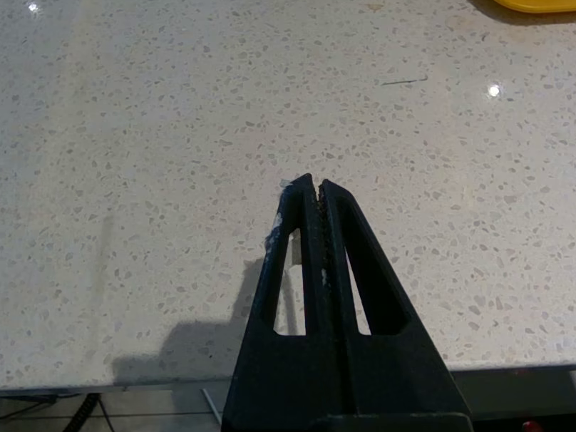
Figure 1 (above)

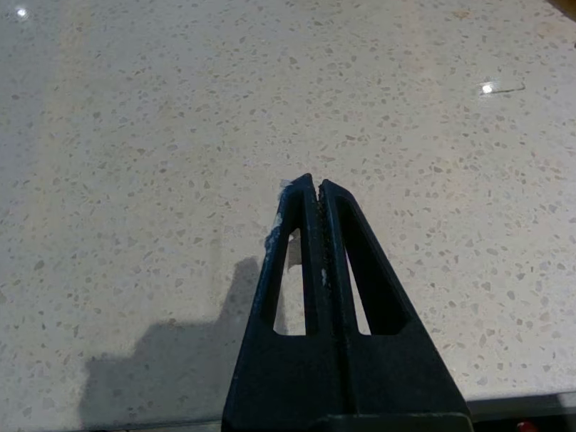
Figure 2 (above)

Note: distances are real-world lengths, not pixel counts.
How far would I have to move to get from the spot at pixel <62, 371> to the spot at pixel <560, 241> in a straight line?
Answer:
around 9.2 in
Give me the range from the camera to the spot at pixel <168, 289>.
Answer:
around 8.3 in
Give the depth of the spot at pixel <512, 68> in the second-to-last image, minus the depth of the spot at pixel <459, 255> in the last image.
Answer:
1.7 in
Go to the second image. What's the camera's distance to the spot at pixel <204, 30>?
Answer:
around 10.9 in
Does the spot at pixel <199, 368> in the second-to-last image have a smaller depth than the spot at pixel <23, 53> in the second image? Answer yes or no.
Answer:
yes
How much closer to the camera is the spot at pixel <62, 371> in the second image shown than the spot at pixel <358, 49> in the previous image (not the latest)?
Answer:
2.8 in
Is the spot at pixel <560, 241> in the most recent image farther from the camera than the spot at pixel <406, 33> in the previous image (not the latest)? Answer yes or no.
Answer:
no
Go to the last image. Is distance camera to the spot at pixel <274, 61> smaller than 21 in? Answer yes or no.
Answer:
yes
